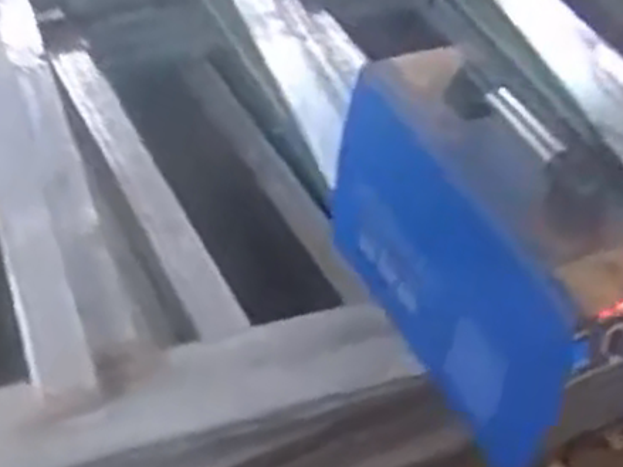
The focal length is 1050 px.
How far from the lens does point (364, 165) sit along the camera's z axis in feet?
3.338

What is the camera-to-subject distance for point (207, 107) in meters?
1.686

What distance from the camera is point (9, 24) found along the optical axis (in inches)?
53.76

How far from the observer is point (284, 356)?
3.525 feet

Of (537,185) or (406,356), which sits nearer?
(537,185)

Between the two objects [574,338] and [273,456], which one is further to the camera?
[273,456]

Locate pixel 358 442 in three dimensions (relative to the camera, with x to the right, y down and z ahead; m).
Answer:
(0.053, 0.235, 1.187)

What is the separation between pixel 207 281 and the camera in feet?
4.160

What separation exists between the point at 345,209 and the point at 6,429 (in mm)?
391

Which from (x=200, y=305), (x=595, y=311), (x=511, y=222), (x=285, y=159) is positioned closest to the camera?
(x=595, y=311)

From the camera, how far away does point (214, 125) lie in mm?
1701

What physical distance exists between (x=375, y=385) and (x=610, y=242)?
307 millimetres

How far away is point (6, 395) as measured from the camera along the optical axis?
3.394ft

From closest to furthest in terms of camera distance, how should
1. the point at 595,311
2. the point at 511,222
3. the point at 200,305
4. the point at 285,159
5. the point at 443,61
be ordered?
the point at 595,311 < the point at 511,222 < the point at 443,61 < the point at 200,305 < the point at 285,159

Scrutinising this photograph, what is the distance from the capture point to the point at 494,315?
95.6 cm

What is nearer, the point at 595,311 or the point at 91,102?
the point at 595,311

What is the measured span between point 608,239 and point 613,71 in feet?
2.877

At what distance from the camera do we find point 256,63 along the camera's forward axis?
1520 millimetres

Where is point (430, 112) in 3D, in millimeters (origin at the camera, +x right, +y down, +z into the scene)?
(115, -116, 1007)

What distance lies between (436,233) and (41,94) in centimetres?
60.3

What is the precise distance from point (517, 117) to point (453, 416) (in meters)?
0.389

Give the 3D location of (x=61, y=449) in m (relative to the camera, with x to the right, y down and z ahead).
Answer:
(-0.236, 0.204, 0.996)

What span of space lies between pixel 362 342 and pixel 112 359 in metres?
0.268
